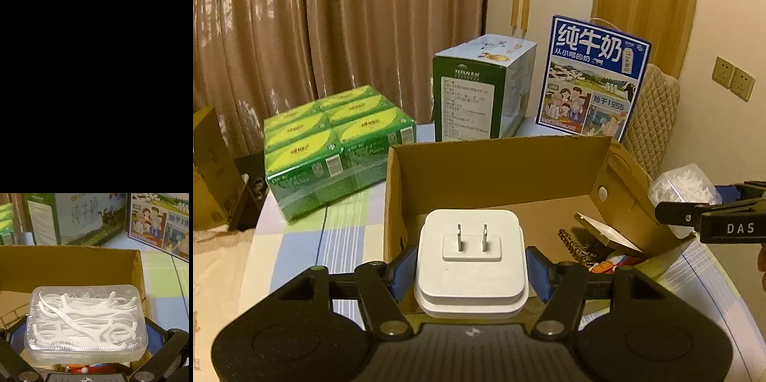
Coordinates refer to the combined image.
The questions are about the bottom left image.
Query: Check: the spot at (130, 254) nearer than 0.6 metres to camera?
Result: Yep
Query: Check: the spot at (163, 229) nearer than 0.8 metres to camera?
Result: Yep
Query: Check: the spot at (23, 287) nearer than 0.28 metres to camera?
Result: Nope
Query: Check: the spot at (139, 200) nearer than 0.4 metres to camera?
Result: Nope
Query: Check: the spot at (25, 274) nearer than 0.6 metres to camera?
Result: Yep
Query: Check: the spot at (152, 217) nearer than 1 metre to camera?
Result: Yep
